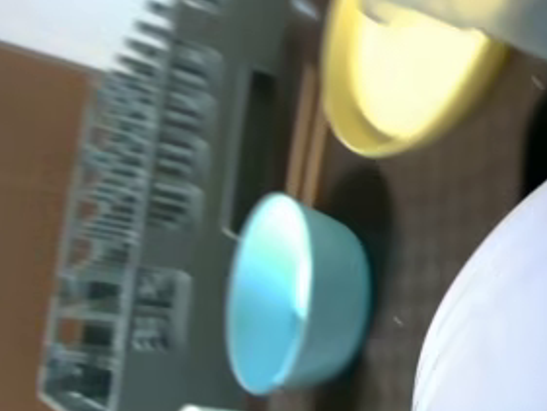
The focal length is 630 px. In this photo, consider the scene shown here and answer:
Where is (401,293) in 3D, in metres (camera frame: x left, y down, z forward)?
(-0.069, 0.047, 0.333)

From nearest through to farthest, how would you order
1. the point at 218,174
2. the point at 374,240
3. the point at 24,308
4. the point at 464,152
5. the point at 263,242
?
the point at 464,152
the point at 374,240
the point at 263,242
the point at 218,174
the point at 24,308

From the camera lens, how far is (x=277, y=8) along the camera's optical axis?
0.584 m

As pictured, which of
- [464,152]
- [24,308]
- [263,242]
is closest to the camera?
[464,152]

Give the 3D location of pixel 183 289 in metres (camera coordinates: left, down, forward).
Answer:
(0.067, 0.066, 0.511)

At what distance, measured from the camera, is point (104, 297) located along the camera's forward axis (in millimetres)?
955

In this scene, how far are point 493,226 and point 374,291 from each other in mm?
100

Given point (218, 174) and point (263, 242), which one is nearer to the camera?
point (263, 242)

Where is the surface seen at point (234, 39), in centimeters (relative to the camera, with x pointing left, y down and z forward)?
(2.9, -14.0, 56.5)

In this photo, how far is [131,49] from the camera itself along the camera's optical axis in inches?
31.75

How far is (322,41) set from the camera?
0.491 metres

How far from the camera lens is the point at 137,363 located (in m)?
0.486

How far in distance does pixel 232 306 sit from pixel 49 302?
0.750m

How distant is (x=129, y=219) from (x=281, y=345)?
60.6cm

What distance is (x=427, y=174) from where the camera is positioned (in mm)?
333

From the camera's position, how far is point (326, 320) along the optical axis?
336 mm

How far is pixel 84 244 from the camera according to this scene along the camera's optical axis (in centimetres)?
95.8

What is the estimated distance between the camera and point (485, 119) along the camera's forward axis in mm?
295

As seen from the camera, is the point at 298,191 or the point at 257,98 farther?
the point at 257,98

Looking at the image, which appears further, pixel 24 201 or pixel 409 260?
pixel 24 201

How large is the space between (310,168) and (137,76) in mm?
437

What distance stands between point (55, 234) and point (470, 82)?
0.941 m

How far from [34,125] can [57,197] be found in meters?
0.122
